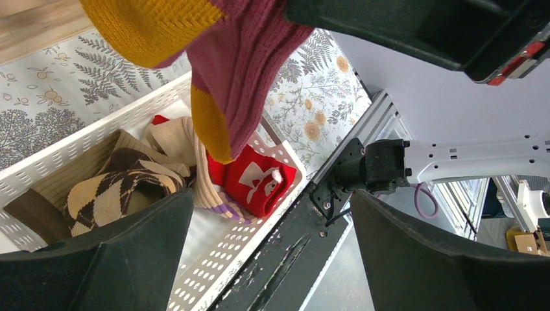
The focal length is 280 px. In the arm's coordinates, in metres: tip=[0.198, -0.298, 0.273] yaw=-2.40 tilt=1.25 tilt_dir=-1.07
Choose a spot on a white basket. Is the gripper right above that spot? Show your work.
White basket: at (216, 253)
Going straight down, the gripper lands at: (154, 222)
Error right in the image ≈ 0.073 m
Error up in the image ≈ -0.037 m
Image right, in the arm's axes = (cos(yaw), sin(yaw)) = (cos(-2.40), sin(-2.40)) = (-0.737, -0.675)
Image up, in the arm's axes = (-sin(yaw), cos(yaw)) = (0.675, -0.737)
Move = error right × image right + error up × image up = 0.073 × (-0.737, -0.675) + (-0.037) × (0.675, -0.737) = (-0.079, -0.022) m
New position = tip + move = (0.198, -0.298) + (-0.079, -0.022) = (0.119, -0.320) m
Distance to move = √((-0.079)² + (-0.022)²) = 0.082 m
Lined up (within 0.02 m)? 0.082 ≥ 0.02, so no
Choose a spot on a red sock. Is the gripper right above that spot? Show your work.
Red sock: at (245, 177)
Going straight down, the gripper lands at: (154, 222)
Error right in the image ≈ 0.105 m
Error up in the image ≈ 0.065 m
Image right, in the arm's axes = (cos(yaw), sin(yaw)) = (cos(-2.40), sin(-2.40)) = (-0.737, -0.675)
Image up, in the arm's axes = (-sin(yaw), cos(yaw)) = (0.675, -0.737)
Move = error right × image right + error up × image up = 0.105 × (-0.737, -0.675) + 0.065 × (0.675, -0.737) = (-0.034, -0.119) m
New position = tip + move = (0.198, -0.298) + (-0.034, -0.119) = (0.164, -0.417) m
Distance to move = √((-0.034)² + (-0.119)²) = 0.124 m
Lined up (within 0.02 m)? 0.124 ≥ 0.02, so no
